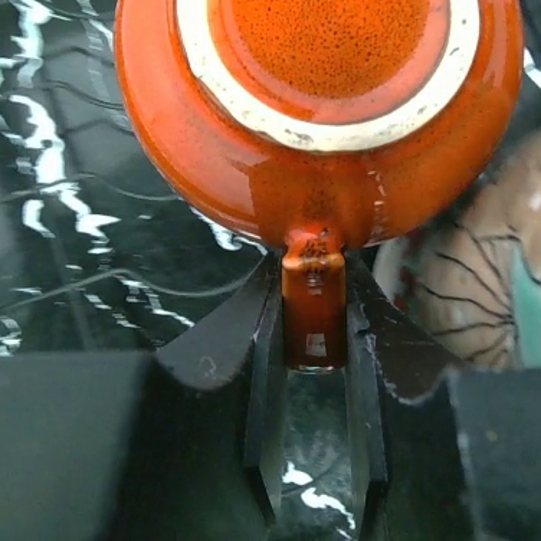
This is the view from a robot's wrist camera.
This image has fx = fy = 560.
**Could you tell me the width of the handle @ (312, 264), in cm?**
About 1.2 cm.

**Distance of the handle @ (312, 264) relative to the red mug @ (318, 22), in cm?**
About 4.4 cm.

